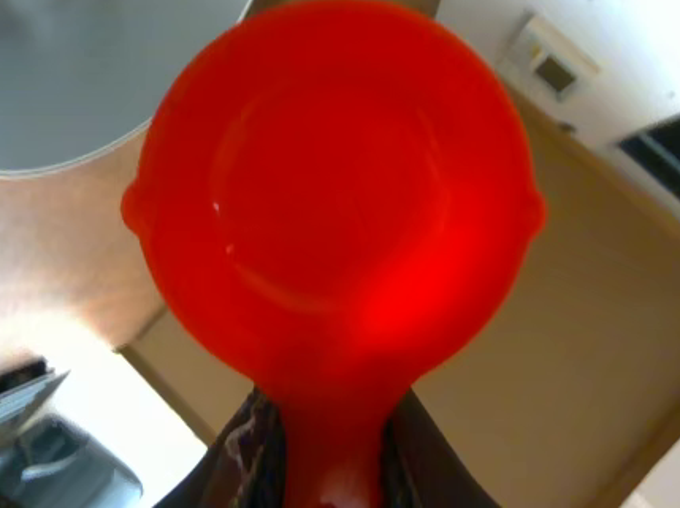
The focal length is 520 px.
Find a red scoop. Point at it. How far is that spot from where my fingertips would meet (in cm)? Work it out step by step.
Where the fingertips would meet: pixel (337, 406), depth ≈ 9.5 cm
Red scoop: pixel (333, 206), depth ≈ 7.7 cm
Ahead = object depth - fingertip depth = 7.7 - 9.5 = -1.8 cm
Right of the fingertips ≈ 0.0 cm
Down from the fingertips ≈ -3.6 cm
Distance = sqrt(ahead^2 + right^2 + down^2) = sqrt((-1.8)^2 + 0.0^2 + (-3.6)^2) = 4.0 cm
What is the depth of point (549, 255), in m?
0.858
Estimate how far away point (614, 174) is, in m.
0.859
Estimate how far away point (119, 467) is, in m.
2.287
